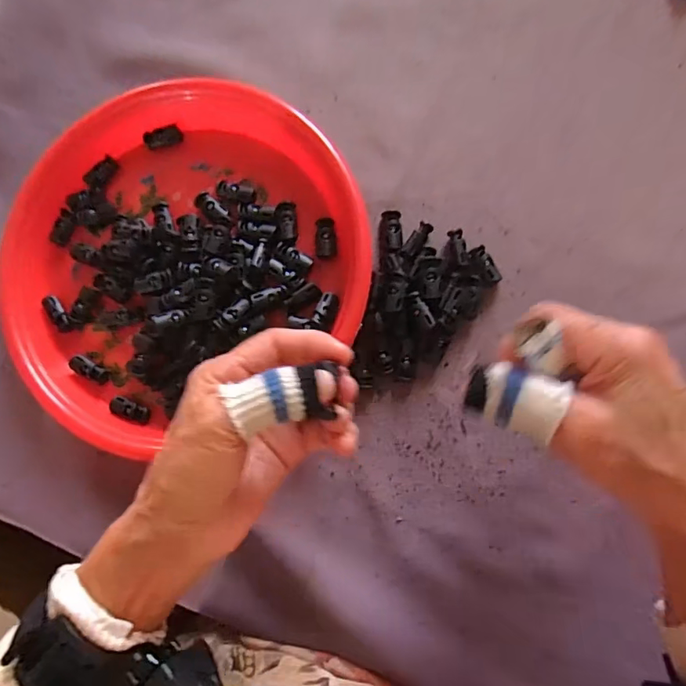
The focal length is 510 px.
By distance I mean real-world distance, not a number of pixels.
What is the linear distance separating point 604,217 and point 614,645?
0.26 metres

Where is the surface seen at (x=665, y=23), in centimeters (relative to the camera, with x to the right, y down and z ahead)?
(21.0, -20.8, 35.6)

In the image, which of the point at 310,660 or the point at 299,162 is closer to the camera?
the point at 310,660

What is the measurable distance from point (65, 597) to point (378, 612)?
0.603ft

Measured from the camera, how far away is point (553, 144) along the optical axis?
35.1 centimetres

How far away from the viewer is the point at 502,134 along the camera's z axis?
0.36 m

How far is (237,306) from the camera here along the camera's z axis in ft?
1.09

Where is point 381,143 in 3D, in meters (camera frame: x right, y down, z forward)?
(0.026, -0.138, 0.363)

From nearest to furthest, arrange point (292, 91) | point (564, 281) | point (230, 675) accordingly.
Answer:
1. point (230, 675)
2. point (564, 281)
3. point (292, 91)

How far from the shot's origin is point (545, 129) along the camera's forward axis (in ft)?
1.16

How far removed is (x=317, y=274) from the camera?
0.35m

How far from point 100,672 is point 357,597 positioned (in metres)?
0.15

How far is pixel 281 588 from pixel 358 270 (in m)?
0.21

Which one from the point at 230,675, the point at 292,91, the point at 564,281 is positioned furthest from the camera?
the point at 292,91

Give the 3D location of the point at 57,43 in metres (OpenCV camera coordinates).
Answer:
(-0.222, -0.231, 0.393)

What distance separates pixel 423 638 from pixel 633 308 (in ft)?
0.82

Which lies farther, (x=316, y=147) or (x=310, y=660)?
(x=316, y=147)

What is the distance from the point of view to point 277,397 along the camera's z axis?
0.697 ft

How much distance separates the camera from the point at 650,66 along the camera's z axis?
0.35 meters

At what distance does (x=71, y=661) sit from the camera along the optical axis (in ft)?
0.71

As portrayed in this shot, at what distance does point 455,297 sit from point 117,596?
9.86 inches

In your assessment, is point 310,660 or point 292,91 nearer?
point 310,660

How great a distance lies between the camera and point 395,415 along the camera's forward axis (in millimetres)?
337
